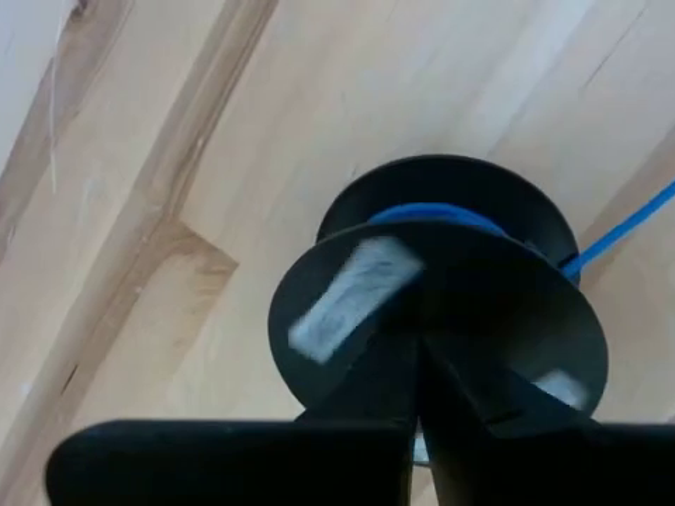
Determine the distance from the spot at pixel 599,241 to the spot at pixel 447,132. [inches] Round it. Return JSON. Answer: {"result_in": 2}
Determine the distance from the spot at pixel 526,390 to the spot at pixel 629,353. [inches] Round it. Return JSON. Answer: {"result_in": 3}
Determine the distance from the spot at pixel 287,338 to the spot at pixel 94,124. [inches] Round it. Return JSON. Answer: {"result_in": 4}
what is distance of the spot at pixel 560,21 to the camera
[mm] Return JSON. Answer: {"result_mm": 110}
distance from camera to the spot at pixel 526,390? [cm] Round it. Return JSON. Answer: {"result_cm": 6}
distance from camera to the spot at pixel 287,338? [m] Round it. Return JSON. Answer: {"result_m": 0.10}
